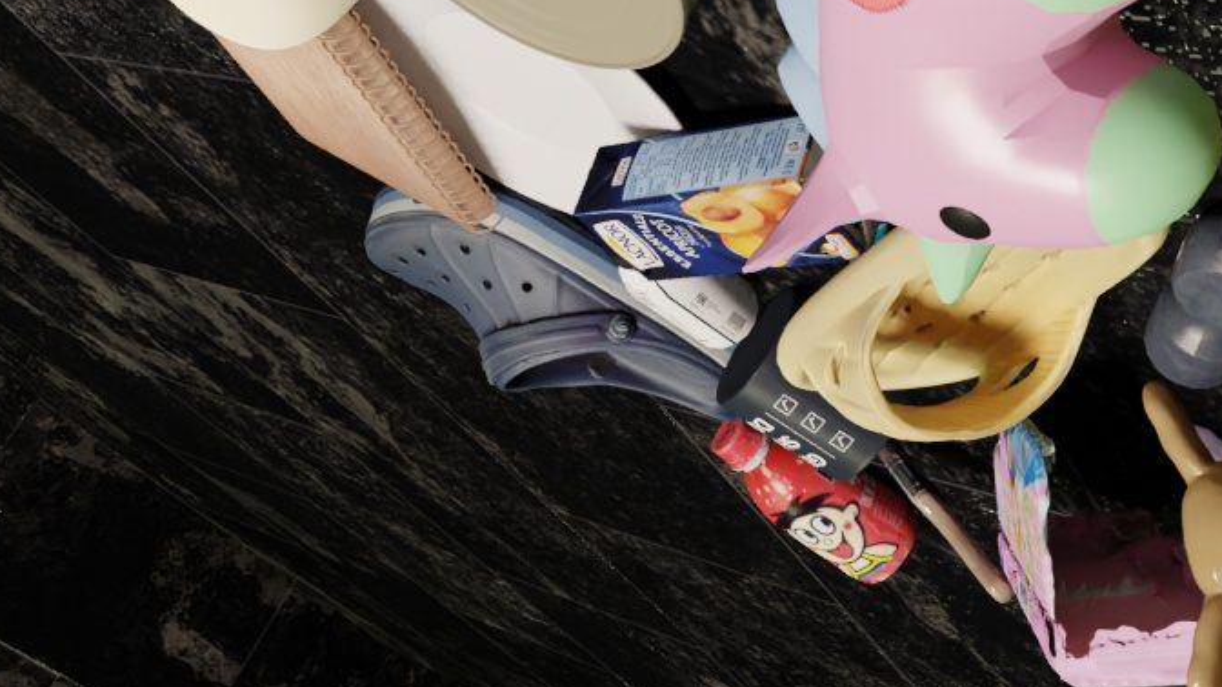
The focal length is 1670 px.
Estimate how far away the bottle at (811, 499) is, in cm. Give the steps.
Endpoints: (715, 431), (907, 559)
Physical size ≈ 14.5 cm
Size in pixels = √((907 - 715)² + (559 - 431)²) = 231 px
Distance from the camera = focal length × physical size / size in pixels = 1670 × 14.5 / 231 = 104.8 cm
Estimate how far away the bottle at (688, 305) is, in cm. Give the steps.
Endpoints: (625, 292), (759, 302)
Physical size ≈ 6.8 cm
Size in pixels = √((759 - 625)² + (302 - 292)²) = 134 px
Distance from the camera = focal length × physical size / size in pixels = 1670 × 6.8 / 134 = 84.7 cm
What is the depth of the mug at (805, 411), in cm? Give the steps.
Endpoints: (761, 311), (856, 476)
Physical size ≈ 10.2 cm
Size in pixels = √((856 - 761)² + (476 - 311)²) = 190 px
Distance from the camera = focal length × physical size / size in pixels = 1670 × 10.2 / 190 = 89.7 cm
